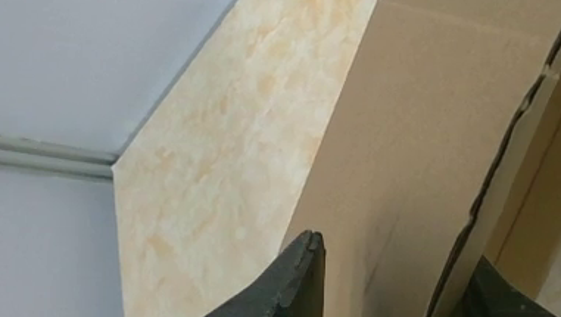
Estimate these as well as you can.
Could you figure out which of the surface at (477, 273) and the surface at (37, 173) is farther away?
surface at (37, 173)
So which is further, the surface at (130, 3) or the surface at (467, 152)?
surface at (130, 3)
Is the surface at (53, 298) at less than 50 inches from the camera?
Yep
Let me know the depth of the surface at (24, 269). Report lengths in inches.
30.4
I'd like the distance from the camera to the surface at (449, 314). Report lengths in inches.
4.6
